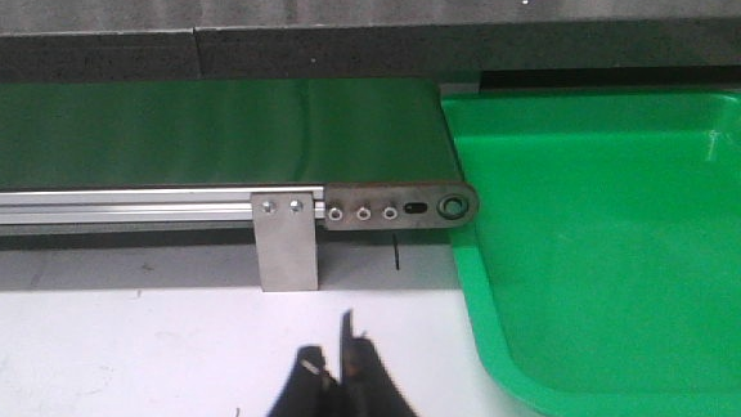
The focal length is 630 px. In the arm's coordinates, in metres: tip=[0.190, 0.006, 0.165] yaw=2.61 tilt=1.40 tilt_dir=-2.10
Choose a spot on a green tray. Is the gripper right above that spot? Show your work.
Green tray: at (612, 259)
Going straight down, the gripper lands: below the image
Gap right in the image ≈ 0.163 m
Gap up in the image ≈ 0.235 m
Image right, in the arm's axes = (cos(yaw), sin(yaw)) = (cos(2.61), sin(2.61)) = (-0.862, 0.507)
Image up, in the arm's axes = (-sin(yaw), cos(yaw)) = (-0.507, -0.862)
Move = gap right · image right + gap up · image up = 0.163 · (-0.862, 0.507) + 0.235 · (-0.507, -0.862) = (-0.260, -0.120) m
Target = tip + move = (0.190, 0.006) + (-0.260, -0.120) = (-0.070, -0.114) m
Distance to move = √((-0.260)² + (-0.120)²) = 0.286 m
Lined up (within 0.02 m)? 0.286 ≥ 0.02, so no
